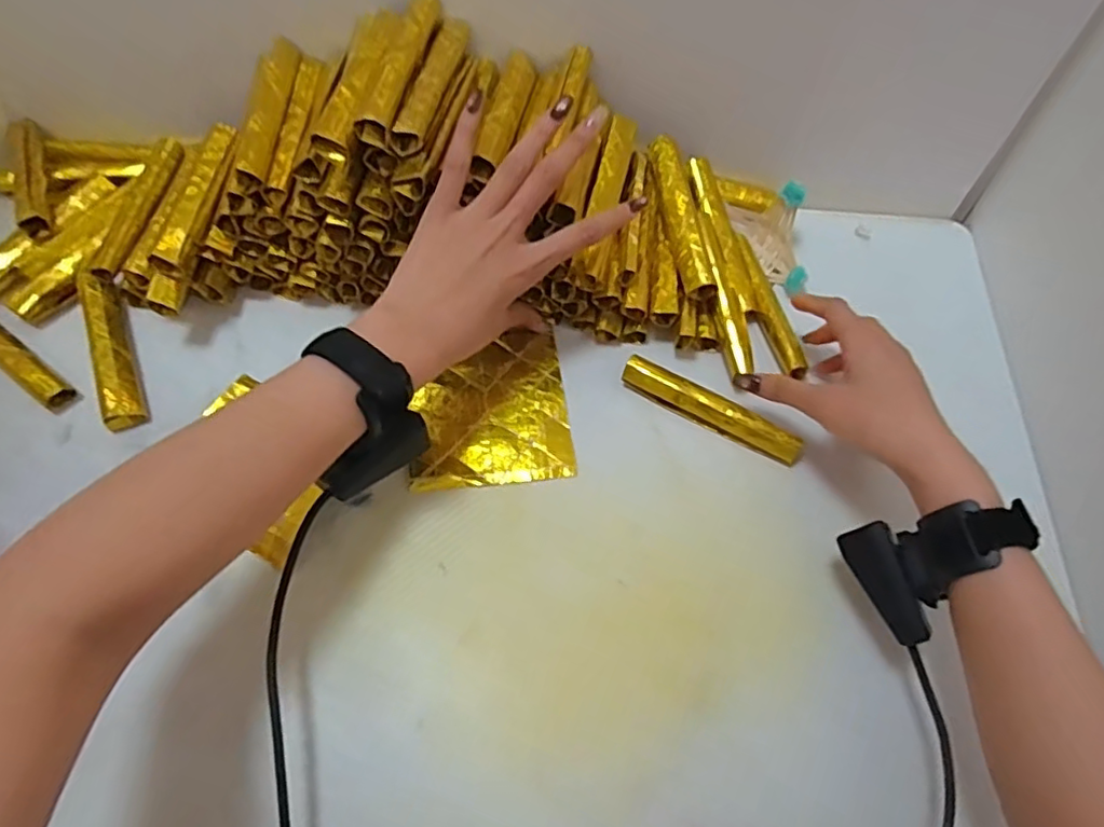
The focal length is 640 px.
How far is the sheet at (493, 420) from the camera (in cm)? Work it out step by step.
Opposite edges: (413, 408), (567, 409)
True size ≈ 11.1 cm
Size in pixels = sqrt((567 - 413)^2 + (409 - 408)^2) = 154 px
Depth = focal length * true size / size in pixels = 640 * 11.1 / 154 = 46.1 cm
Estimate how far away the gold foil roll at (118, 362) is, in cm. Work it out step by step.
Opposite edges: (96, 275), (127, 430)
True size ≈ 11.2 cm
Size in pixels = sqrt((127 - 96)^2 + (430 - 275)^2) = 158 px
Depth = focal length * true size / size in pixels = 640 * 11.2 / 158 = 45.4 cm
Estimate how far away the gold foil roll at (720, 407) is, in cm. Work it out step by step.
Opposite edges: (625, 366), (802, 455)
True size ≈ 14.1 cm
Size in pixels = sqrt((802 - 625)^2 + (455 - 366)^2) = 198 px
Depth = focal length * true size / size in pixels = 640 * 14.1 / 198 = 45.6 cm
